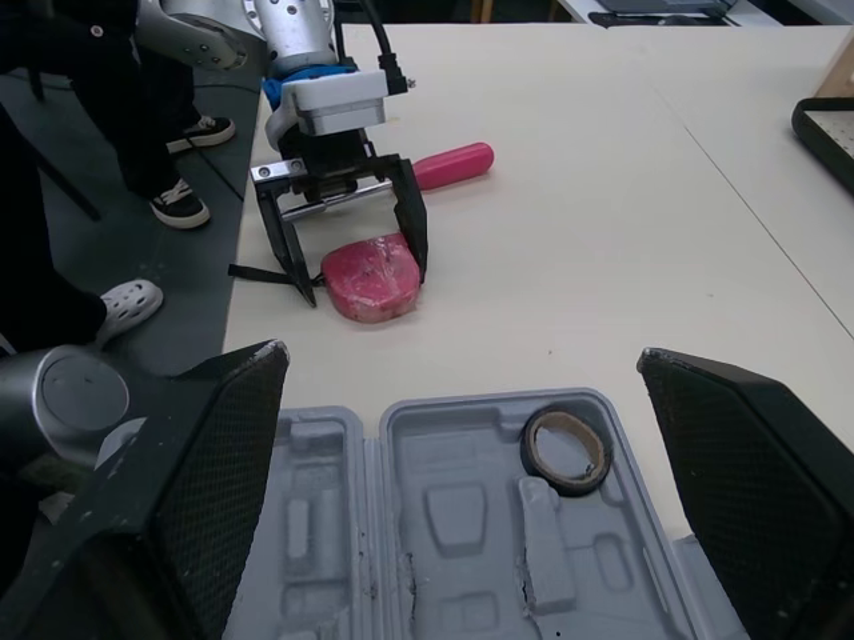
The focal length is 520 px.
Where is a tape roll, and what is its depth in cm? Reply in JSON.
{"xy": [553, 419], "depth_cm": 26.3}
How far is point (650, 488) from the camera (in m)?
0.259
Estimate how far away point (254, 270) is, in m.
0.334
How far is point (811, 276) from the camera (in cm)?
36.5
